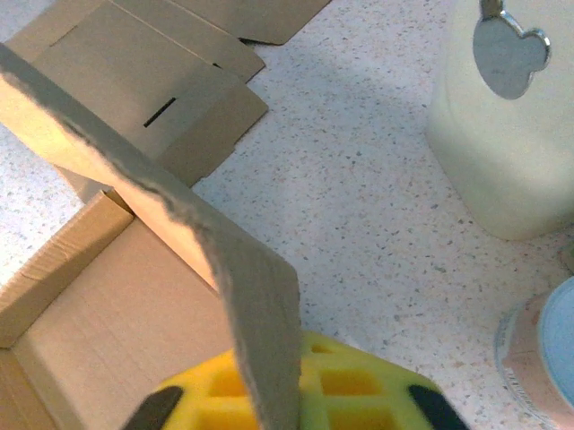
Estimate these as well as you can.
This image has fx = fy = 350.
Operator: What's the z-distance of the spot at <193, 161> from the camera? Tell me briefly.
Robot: 30.5 centimetres from the camera.
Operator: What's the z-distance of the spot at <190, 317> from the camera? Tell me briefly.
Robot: 24.6 centimetres from the camera.
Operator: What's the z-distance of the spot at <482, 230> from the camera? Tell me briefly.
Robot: 24.0 centimetres from the camera.
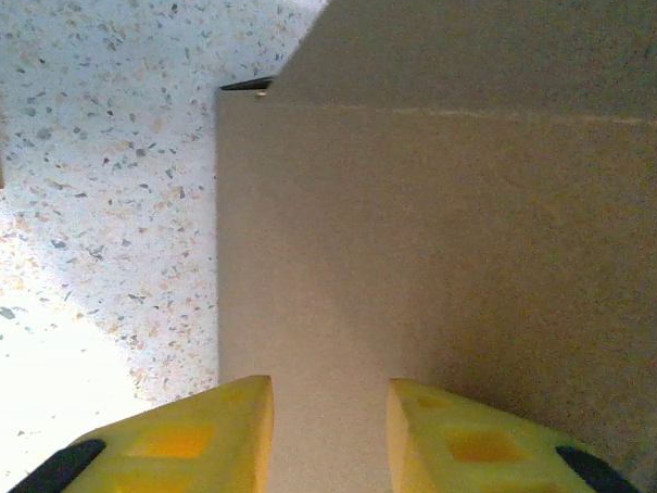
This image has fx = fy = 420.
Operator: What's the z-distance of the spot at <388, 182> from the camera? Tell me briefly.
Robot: 9.3 centimetres from the camera.
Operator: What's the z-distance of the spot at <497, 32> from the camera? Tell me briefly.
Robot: 7.1 centimetres from the camera.
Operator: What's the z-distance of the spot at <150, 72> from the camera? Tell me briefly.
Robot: 14.2 centimetres from the camera.
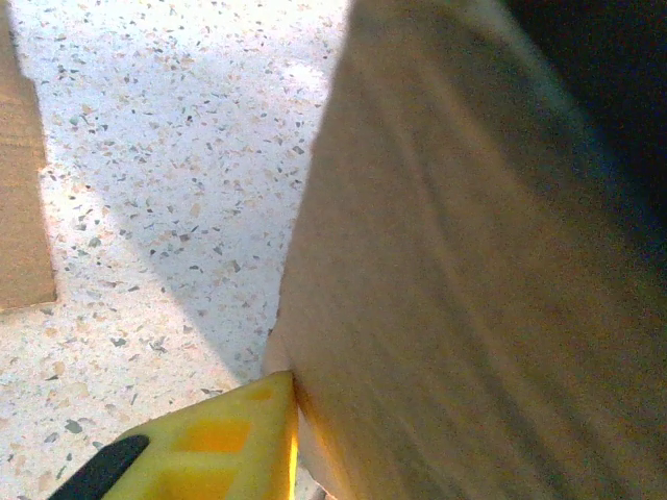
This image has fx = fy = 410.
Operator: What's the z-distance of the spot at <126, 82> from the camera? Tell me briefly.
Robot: 15.8 centimetres from the camera.
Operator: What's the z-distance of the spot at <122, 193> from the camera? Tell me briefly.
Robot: 14.5 centimetres from the camera.
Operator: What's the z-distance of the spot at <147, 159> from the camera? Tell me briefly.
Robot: 15.1 centimetres from the camera.
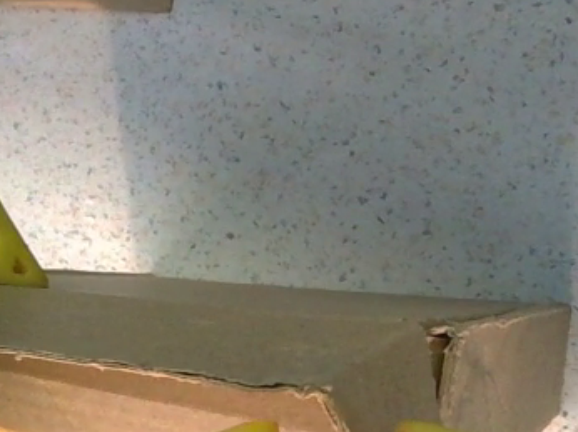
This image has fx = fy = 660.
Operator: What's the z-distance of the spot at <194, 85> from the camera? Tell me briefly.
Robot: 33.2 centimetres from the camera.
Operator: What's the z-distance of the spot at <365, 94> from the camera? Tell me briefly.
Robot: 28.1 centimetres from the camera.
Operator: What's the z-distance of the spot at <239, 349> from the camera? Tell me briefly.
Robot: 10.6 centimetres from the camera.
